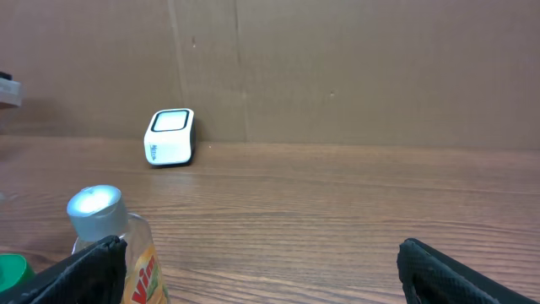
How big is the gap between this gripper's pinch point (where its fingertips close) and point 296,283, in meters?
0.233

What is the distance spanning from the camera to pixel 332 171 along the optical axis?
1.681 feet

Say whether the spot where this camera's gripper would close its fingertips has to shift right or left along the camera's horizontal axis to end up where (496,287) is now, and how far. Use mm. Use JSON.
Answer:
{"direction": "right", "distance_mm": 53}

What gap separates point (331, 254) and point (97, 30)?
2.203ft

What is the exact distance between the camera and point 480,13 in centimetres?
47.5

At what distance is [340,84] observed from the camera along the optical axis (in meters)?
0.569

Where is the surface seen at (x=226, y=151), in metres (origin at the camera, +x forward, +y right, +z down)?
(0.615, -0.092, 0.002)

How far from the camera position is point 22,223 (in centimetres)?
41.2

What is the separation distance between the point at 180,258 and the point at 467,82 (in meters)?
0.592

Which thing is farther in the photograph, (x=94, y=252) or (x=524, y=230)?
(x=524, y=230)

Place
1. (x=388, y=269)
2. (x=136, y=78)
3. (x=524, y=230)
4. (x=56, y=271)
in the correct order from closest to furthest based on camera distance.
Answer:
(x=56, y=271), (x=388, y=269), (x=524, y=230), (x=136, y=78)

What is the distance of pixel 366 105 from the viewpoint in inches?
22.72

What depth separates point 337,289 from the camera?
28.8 centimetres

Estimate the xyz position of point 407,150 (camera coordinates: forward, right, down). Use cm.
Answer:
(58.1, 29.9, 0.0)

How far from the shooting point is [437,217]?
15.11 inches

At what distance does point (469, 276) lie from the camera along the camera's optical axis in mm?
67

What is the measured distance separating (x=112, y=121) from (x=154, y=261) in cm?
61.3

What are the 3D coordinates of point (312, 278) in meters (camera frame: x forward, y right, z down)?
(0.303, 0.050, 0.141)

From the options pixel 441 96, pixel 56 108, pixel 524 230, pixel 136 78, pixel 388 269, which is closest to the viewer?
pixel 388 269

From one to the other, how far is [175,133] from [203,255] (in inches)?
10.95

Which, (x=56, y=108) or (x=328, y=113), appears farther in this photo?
(x=56, y=108)

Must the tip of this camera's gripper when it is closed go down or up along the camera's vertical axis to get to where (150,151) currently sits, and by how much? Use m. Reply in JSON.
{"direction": "up", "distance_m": 0.033}

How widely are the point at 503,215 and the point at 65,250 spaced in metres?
0.600

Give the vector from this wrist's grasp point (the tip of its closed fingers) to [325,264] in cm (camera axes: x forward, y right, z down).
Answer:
(22.4, 6.8, 9.8)

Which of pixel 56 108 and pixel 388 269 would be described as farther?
pixel 56 108

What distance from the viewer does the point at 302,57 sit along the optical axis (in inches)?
22.02

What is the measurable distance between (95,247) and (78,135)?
2.696ft
